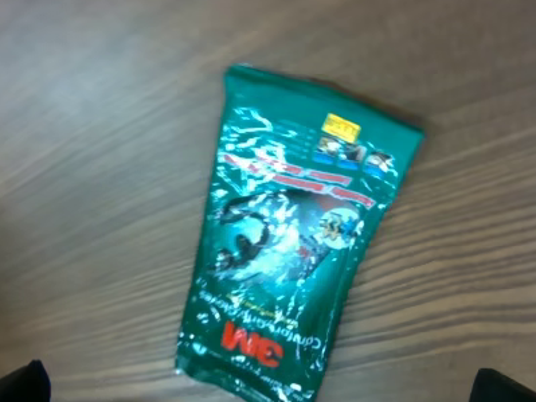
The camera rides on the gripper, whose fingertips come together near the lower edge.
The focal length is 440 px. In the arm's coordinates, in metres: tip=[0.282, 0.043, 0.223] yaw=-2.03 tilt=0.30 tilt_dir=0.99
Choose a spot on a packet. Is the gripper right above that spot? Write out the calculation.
Packet: at (315, 153)
Going straight down, the gripper lands at: (359, 160)
Gap right in the image ≈ -0.030 m
Gap up in the image ≈ 0.003 m
Image right, in the arm's axes = (cos(yaw), sin(yaw)) = (cos(-2.03), sin(-2.03)) = (-0.443, -0.896)
Image up, in the arm's axes = (-sin(yaw), cos(yaw)) = (0.896, -0.443)
Move = gap right × image right + gap up × image up = -0.030 × (-0.443, -0.896) + 0.003 × (0.896, -0.443) = (0.016, 0.026) m
New position = tip + move = (0.282, 0.043) + (0.016, 0.026) = (0.298, 0.069) m
Distance to move = √(0.016² + 0.026²) = 0.031 m
Lined up (within 0.02 m)? 0.031 ≥ 0.02, so no
